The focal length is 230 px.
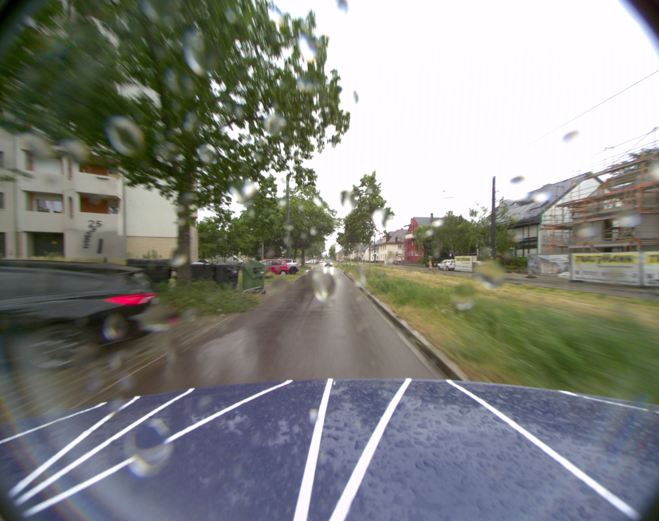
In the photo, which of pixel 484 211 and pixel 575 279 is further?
pixel 484 211

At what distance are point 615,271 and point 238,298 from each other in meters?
20.0

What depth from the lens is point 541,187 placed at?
3273 centimetres

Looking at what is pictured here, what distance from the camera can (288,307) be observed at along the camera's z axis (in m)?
8.15

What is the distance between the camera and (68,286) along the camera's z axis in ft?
10.8

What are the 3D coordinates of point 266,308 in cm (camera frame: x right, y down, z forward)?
(-221, 156, 800)

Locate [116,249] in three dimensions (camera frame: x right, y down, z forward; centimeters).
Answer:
(-1516, -98, 1640)

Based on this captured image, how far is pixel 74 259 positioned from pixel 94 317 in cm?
1833

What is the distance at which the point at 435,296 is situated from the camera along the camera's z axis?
25.4 ft

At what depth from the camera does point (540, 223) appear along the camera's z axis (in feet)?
88.9

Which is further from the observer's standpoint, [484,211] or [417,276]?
[484,211]

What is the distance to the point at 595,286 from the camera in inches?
540

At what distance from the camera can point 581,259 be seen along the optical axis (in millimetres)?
14959

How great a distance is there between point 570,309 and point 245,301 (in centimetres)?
1025

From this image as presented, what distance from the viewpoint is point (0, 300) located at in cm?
291

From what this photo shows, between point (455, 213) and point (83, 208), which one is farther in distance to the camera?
point (455, 213)

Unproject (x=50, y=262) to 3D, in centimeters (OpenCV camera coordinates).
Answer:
(-1714, 0, 1413)

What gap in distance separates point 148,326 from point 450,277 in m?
19.4

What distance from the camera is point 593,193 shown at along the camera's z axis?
2183 cm

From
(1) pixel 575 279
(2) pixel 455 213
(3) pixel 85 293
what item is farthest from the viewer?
(2) pixel 455 213

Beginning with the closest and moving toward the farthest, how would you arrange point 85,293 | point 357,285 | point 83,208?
point 85,293, point 357,285, point 83,208

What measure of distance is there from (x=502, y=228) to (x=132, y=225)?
39166 millimetres

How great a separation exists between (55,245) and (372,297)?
2233 centimetres
